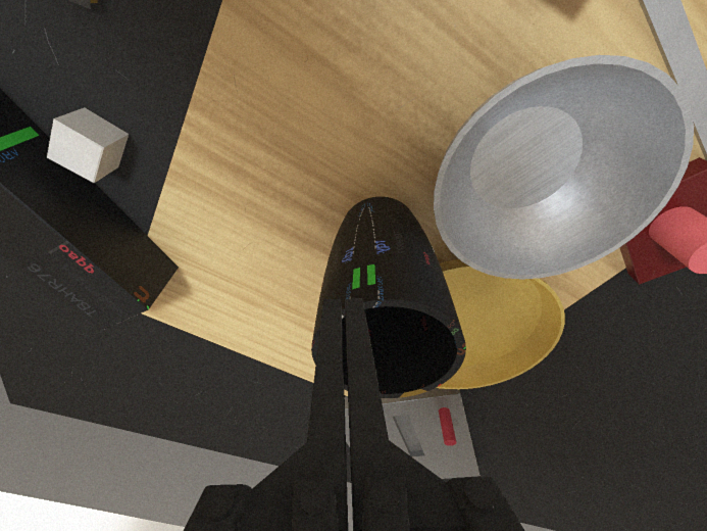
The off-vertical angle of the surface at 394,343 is 2°.
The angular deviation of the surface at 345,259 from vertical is 2°.
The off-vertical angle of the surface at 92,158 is 90°.
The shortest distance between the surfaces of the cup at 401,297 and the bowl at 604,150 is 0.7 centimetres.
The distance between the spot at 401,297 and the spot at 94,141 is 17.9 centimetres.
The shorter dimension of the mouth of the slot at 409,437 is 1.6 centimetres.
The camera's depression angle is 52°.
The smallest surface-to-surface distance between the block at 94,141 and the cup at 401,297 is 13.3 centimetres.
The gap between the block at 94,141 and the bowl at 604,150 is 17.5 centimetres.
